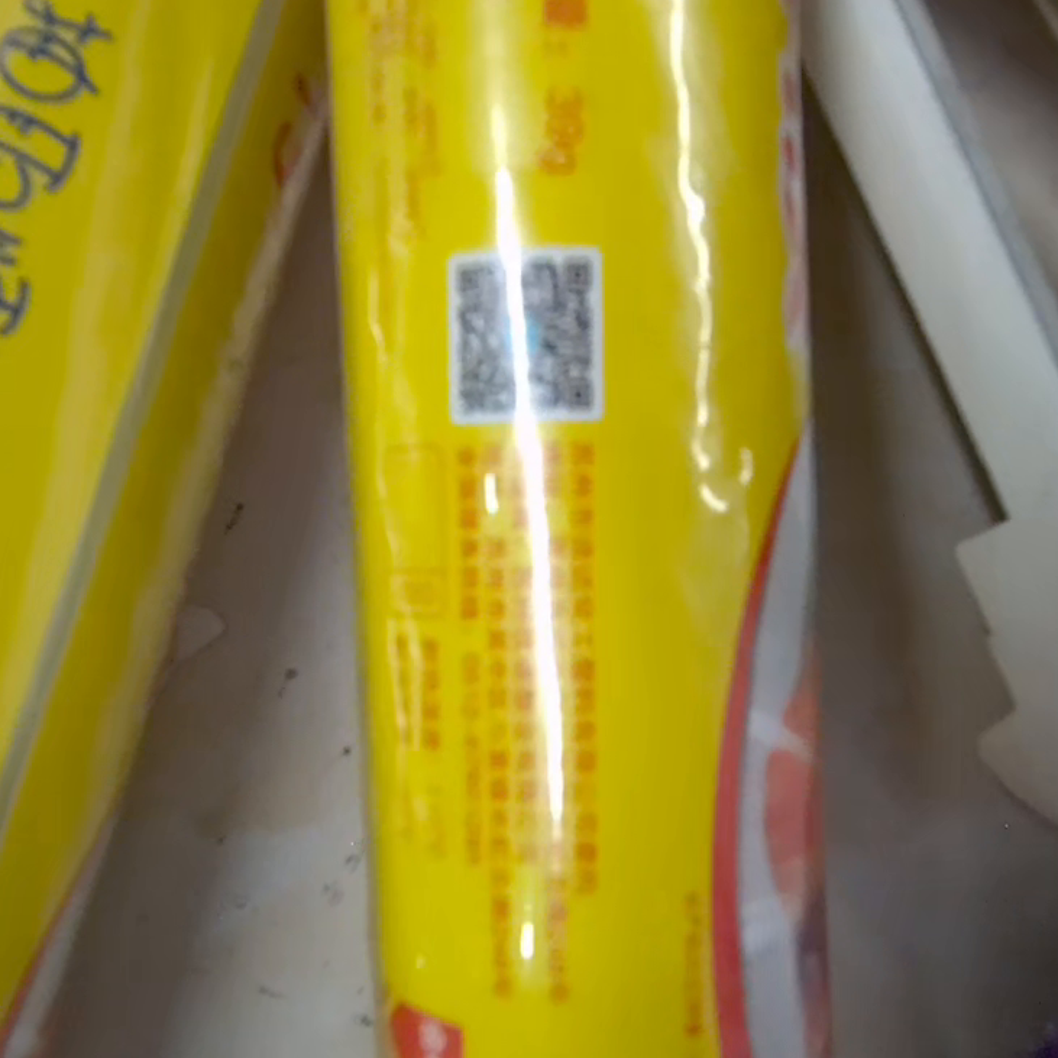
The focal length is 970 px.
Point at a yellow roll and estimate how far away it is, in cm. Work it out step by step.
Position in the image: (555, 455)
Endpoints: (362, 656), (809, 635)
Apparent span = sqrt((809 - 362)**2 + (656 - 635)**2) = 447 px
True span ~ 3.5 cm
Depth = focal length * true span / apparent span = 970 * 3.5 / 447 = 7.6 cm
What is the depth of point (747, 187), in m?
0.07
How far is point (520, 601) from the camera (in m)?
0.07
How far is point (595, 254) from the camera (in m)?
0.07
